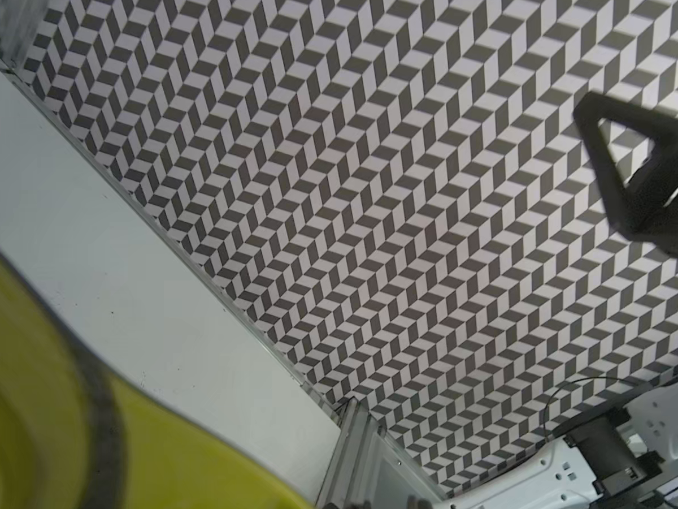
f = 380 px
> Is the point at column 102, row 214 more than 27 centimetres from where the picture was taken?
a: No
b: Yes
b
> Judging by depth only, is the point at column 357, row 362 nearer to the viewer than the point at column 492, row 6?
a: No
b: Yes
a
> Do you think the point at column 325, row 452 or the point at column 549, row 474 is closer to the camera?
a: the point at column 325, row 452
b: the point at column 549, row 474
b
